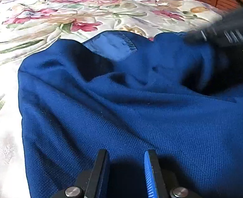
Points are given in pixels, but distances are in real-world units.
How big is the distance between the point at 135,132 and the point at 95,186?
76 millimetres

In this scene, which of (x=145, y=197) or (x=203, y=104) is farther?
(x=203, y=104)

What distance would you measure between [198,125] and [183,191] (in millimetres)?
84

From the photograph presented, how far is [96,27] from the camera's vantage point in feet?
1.589

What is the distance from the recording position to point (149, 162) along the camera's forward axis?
10.4 centimetres

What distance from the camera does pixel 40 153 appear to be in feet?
0.422

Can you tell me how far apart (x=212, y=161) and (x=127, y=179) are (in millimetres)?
63

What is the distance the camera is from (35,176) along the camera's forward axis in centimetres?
11.2

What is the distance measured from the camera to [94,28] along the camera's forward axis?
1.543 feet

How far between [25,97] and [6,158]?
0.065 meters

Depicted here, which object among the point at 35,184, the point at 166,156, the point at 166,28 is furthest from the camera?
the point at 166,28

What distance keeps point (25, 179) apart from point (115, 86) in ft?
0.407

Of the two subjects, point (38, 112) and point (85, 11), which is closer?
point (38, 112)

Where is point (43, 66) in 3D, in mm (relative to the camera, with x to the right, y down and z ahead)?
(-98, -41, 226)

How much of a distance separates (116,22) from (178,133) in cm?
45.5

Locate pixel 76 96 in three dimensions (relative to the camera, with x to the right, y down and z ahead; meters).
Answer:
(-0.044, -0.003, 0.186)

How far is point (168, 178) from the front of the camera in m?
0.091

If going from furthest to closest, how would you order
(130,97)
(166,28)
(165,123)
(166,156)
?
(166,28) → (130,97) → (165,123) → (166,156)

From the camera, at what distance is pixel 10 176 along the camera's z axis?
145 millimetres

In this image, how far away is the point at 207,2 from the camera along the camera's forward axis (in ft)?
3.433

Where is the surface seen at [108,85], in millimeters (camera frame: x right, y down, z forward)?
(-13, -13, 191)

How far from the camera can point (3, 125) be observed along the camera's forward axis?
0.629 ft

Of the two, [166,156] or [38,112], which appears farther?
[38,112]
